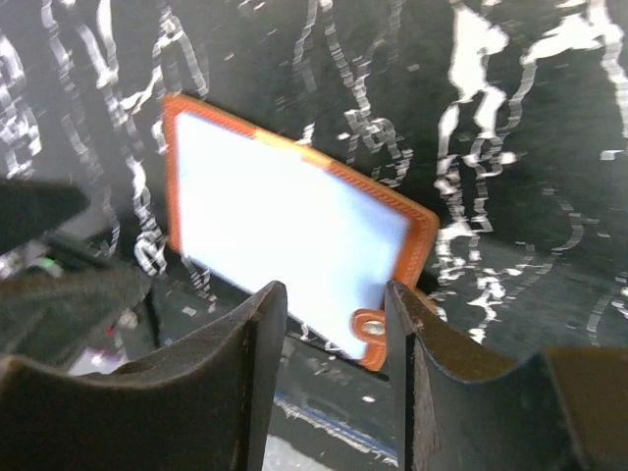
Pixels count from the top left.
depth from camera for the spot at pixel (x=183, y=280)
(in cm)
Close to 31.4cm.
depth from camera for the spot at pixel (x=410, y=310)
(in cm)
Close to 10.8cm.
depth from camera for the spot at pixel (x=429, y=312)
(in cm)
Close to 10.7cm.
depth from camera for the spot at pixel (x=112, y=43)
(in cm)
Close to 24.4cm.
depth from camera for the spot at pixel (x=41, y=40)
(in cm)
Close to 27.3cm.
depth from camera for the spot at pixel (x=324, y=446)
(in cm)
Close to 31.9cm.
